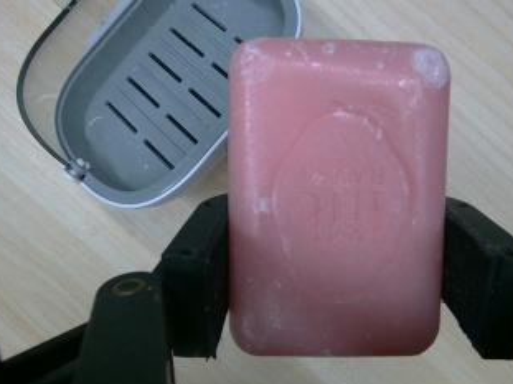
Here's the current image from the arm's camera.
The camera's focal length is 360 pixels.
The pink soap bar: how wide?
A: 0.05 m
B: 0.02 m
A

Where along the depth axis is the grey soap dish, counting from the camera?
A: 0.12 m
B: 0.26 m
C: 0.18 m
D: 0.37 m
C

Need to know how long the pink soap bar is before moving on.
A: 0.07 m
B: 0.05 m
A

I'd like the distance from the camera to the pink soap bar.
A: 0.16 m
B: 0.08 m
B

